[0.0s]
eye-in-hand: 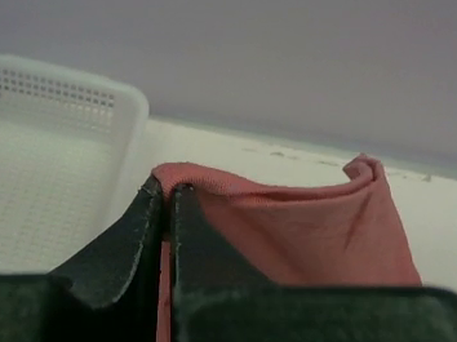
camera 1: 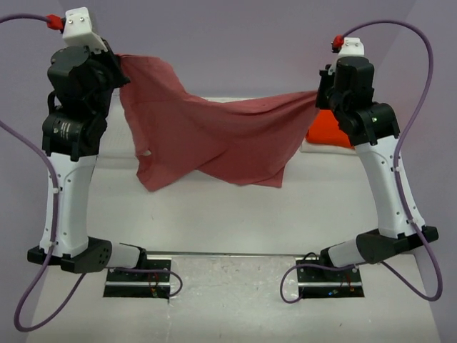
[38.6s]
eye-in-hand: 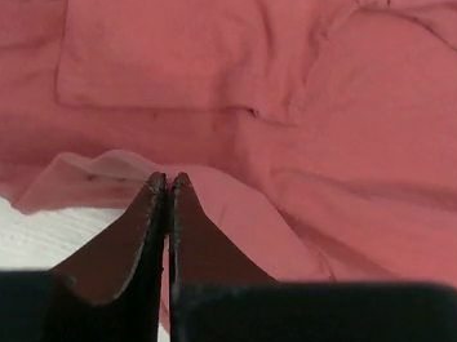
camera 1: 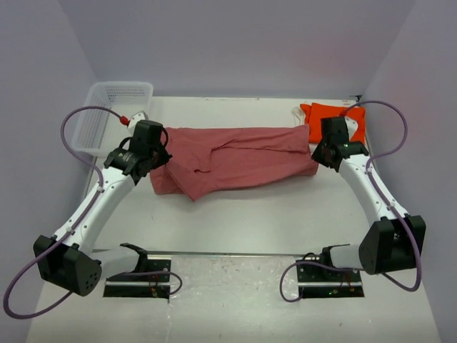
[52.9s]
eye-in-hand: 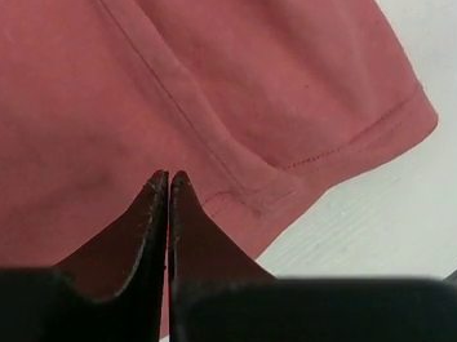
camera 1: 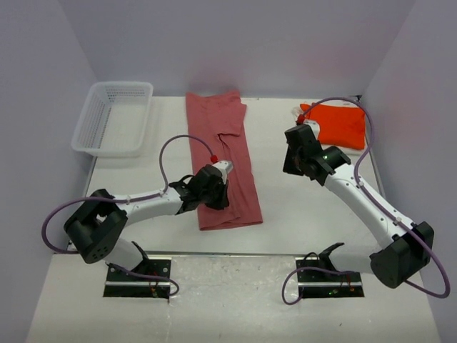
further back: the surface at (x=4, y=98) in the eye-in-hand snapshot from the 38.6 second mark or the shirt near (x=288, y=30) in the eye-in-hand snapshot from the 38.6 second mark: shirt near (x=288, y=30) in the eye-in-hand snapshot from the 38.6 second mark
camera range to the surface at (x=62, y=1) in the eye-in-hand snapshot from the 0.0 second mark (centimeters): 58.8
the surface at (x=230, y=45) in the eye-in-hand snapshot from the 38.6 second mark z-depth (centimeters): 33.8
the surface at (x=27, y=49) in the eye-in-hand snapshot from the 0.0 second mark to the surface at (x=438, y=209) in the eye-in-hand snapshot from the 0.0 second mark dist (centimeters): 63.0
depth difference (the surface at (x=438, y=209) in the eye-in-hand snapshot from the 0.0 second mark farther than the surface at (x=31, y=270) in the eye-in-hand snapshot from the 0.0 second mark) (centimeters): 15.8
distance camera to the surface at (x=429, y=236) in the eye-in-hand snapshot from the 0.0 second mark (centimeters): 73.5
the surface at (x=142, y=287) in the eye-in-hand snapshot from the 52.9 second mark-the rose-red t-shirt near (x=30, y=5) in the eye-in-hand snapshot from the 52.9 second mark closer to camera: surface at (x=142, y=287) in the eye-in-hand snapshot from the 52.9 second mark
